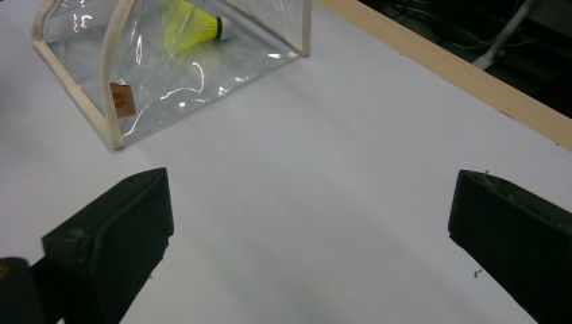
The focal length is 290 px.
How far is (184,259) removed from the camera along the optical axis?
8.70 inches

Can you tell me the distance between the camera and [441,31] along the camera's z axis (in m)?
1.58

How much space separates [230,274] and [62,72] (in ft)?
0.96

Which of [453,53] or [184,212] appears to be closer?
[184,212]

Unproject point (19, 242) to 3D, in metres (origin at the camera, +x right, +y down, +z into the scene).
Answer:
(-0.201, 0.061, 0.220)

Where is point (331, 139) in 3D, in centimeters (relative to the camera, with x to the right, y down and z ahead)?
(4.6, -2.2, 29.7)

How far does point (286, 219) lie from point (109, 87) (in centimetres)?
19.1

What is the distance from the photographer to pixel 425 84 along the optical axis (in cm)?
35.4

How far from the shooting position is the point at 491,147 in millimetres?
304

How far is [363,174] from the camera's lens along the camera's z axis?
276 millimetres

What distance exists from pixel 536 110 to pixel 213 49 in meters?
0.42

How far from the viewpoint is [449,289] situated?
22.2 cm

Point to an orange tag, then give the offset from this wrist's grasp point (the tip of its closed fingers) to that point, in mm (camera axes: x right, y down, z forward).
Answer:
(122, 100), offset (-157, -62, 152)

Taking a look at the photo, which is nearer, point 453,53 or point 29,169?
point 29,169

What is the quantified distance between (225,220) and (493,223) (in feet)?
0.65

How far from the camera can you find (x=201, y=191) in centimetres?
25.5

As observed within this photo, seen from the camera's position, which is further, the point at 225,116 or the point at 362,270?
the point at 225,116

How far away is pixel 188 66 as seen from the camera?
34.6 cm
